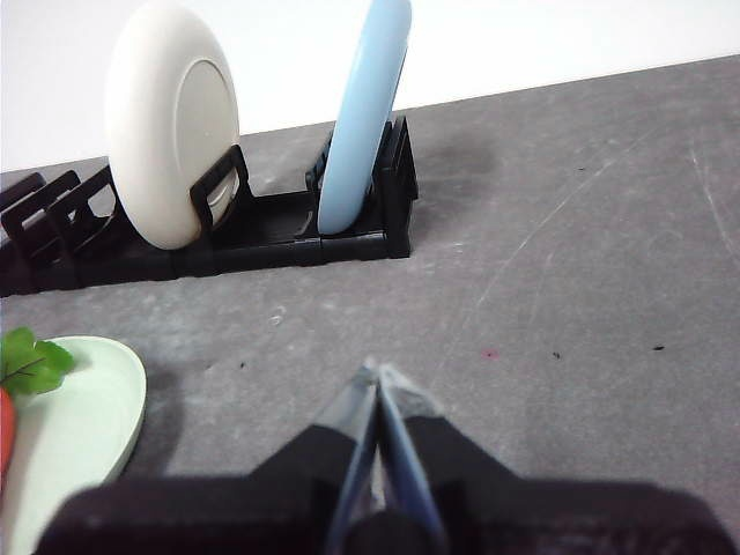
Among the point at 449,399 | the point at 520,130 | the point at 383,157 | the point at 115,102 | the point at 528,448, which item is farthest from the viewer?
the point at 520,130

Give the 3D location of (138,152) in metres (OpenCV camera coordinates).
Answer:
(-0.161, -0.083, 0.349)

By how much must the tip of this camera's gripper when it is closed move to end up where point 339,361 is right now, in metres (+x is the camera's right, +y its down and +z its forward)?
(-0.025, 0.028, 0.191)

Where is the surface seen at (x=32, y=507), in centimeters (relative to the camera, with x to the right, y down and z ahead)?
(-18.2, 12.2, 27.4)

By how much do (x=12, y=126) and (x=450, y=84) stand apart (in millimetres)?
693

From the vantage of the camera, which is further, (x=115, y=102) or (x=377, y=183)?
(x=377, y=183)

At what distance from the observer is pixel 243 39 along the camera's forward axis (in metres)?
0.71

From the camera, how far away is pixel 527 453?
24.5 cm

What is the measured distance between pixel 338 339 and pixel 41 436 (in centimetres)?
19.0

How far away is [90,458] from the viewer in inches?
11.58

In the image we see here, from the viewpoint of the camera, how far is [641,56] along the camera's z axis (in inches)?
25.92

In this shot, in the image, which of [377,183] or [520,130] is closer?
[377,183]

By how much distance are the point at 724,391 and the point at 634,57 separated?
54.9 centimetres

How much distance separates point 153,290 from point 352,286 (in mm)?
180

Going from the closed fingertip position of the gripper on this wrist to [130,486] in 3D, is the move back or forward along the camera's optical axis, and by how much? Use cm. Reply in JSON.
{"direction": "back", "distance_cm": 7.8}

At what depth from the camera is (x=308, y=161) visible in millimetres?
639

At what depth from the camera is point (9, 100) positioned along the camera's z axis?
0.81m

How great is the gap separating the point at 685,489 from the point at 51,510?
11.88 inches

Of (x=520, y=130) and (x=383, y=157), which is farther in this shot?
(x=520, y=130)

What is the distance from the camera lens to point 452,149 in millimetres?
575

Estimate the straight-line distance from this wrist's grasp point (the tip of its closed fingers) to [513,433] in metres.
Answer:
0.15

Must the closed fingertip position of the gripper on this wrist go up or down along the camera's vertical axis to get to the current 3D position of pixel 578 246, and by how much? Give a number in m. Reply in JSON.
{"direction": "up", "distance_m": 0.047}

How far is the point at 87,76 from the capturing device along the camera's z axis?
77.3 centimetres

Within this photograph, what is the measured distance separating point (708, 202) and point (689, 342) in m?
0.16

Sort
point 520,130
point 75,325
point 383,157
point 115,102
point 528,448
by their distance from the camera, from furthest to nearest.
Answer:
point 520,130, point 75,325, point 383,157, point 115,102, point 528,448

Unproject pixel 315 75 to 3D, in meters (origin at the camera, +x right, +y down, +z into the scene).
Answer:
(-0.089, -0.277, 0.722)

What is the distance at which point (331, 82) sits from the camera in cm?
72.4
